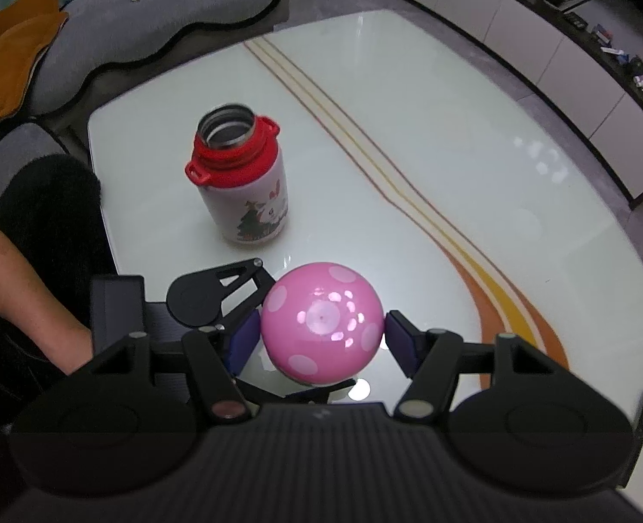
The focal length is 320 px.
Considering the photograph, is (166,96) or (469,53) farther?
(469,53)

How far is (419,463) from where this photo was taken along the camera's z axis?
0.151ft

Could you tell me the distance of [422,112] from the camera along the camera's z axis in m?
0.416

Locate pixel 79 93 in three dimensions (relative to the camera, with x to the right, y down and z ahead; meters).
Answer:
(-0.748, -0.504, 0.658)

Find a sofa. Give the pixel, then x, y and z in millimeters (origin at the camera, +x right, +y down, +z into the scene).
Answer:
[104,38], at (-667, -669, 614)

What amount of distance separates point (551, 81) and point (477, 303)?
4.908 feet

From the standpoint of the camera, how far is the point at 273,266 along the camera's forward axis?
326 mm

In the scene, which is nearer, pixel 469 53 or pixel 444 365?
pixel 444 365

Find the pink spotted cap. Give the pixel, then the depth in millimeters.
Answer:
(321, 322), 119 millimeters

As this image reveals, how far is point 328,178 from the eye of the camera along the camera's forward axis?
0.368m

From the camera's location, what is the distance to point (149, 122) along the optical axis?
0.408m

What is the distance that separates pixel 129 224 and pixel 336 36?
19.27 inches

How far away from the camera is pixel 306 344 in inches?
4.65

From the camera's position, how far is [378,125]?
0.403m

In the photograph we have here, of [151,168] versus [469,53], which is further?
[469,53]

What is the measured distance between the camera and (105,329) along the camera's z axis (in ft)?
0.449

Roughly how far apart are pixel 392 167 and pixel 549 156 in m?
0.286

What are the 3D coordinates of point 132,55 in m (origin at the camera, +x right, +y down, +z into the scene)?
(-0.560, -0.595, 0.663)

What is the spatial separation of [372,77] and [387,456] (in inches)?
20.50
